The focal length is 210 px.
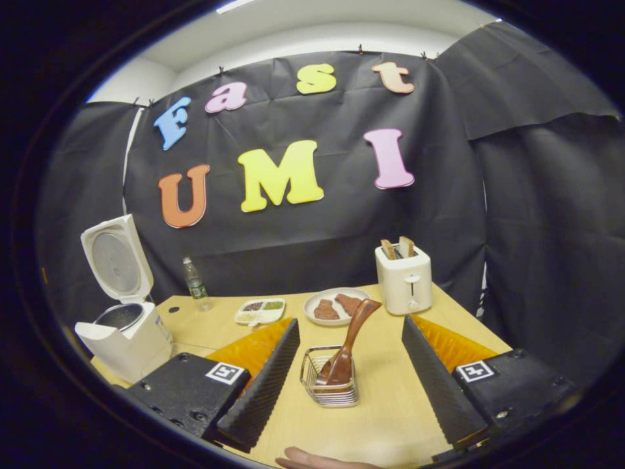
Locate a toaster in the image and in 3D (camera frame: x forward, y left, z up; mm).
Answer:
(405,280), at (434, -210, -121)

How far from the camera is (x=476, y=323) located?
319 millimetres

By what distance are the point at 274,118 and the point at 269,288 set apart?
0.858 m

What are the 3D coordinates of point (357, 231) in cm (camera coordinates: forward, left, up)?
(80.2, -17.3, 1.3)

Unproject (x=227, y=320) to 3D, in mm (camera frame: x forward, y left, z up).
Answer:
(579, 285, -303)

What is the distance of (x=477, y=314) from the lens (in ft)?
2.583

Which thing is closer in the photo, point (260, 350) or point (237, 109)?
point (260, 350)

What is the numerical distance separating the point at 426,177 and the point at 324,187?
0.439m

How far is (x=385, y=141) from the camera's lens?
75.6 centimetres

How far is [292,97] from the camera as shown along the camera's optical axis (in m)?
0.796

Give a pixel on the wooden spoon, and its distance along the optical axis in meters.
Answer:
(346, 348), 0.262 meters

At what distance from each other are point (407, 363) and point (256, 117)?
3.715 ft

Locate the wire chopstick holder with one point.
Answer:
(329, 378)

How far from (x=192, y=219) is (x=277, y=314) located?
1.995 ft

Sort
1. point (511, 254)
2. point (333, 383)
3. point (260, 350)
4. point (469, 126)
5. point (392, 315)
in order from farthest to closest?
point (469, 126)
point (511, 254)
point (392, 315)
point (333, 383)
point (260, 350)

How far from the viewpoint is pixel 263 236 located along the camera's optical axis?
845 mm

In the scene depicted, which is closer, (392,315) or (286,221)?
(392,315)

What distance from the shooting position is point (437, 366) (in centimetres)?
6.7

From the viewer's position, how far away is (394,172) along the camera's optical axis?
0.758 meters

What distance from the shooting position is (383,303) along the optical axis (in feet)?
1.766
